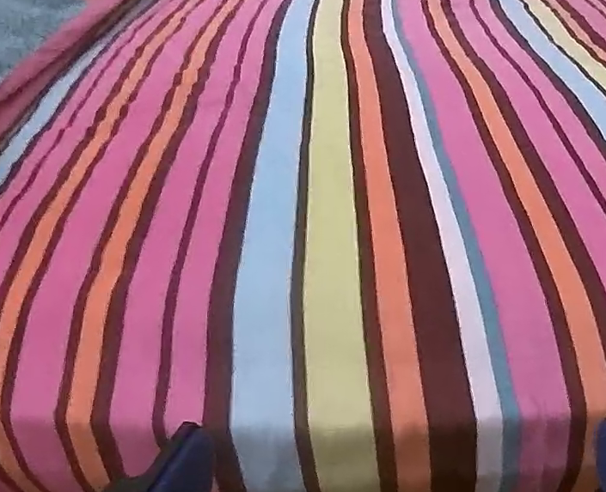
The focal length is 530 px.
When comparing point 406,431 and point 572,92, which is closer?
point 406,431

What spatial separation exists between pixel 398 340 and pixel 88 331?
178 mm

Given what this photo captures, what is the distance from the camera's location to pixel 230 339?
0.903ft

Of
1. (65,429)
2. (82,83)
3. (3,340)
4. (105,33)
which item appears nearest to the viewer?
(65,429)

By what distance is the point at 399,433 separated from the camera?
0.234 metres

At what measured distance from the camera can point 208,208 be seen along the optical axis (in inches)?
13.83

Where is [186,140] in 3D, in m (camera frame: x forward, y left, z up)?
(0.421, 0.097, 0.086)

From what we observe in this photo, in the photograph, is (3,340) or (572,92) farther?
(572,92)

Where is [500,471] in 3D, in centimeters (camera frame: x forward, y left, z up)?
(23.2, -9.6, -11.2)

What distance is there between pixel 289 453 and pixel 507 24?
1.806 ft

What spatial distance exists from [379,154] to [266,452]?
0.225 meters

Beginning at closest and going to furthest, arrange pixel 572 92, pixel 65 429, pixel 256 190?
pixel 65 429
pixel 256 190
pixel 572 92

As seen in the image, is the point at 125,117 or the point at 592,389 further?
the point at 125,117

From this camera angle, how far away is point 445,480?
23.7cm

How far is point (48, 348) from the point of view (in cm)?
28.7

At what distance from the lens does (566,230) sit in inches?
11.70

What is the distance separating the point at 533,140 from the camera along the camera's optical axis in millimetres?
374

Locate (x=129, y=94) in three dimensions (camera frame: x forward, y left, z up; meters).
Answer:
(0.505, 0.181, 0.154)

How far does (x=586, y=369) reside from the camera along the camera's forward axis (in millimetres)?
234

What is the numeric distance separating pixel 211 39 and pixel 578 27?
0.452 meters

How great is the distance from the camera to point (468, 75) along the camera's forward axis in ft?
1.512

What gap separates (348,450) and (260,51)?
0.438 meters

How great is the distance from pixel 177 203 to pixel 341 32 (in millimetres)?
319
